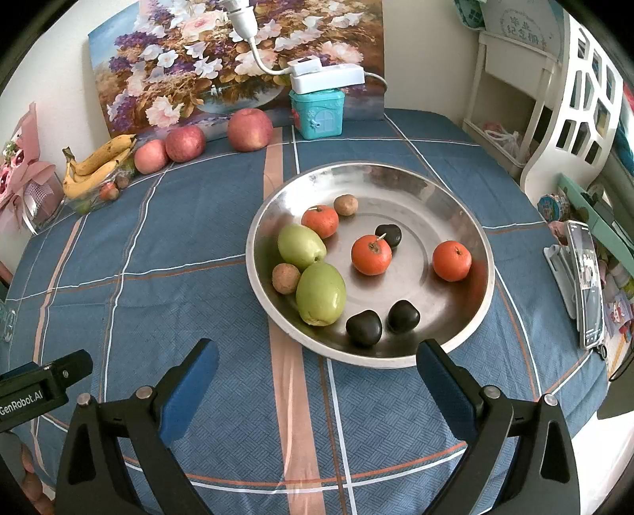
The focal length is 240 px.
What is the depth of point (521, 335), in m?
0.17
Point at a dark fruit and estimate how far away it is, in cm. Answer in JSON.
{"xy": [364, 328], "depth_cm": 17.6}
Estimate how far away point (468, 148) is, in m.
0.37
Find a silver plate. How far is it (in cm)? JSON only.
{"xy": [430, 217], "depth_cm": 25.4}
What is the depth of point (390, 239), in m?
0.23
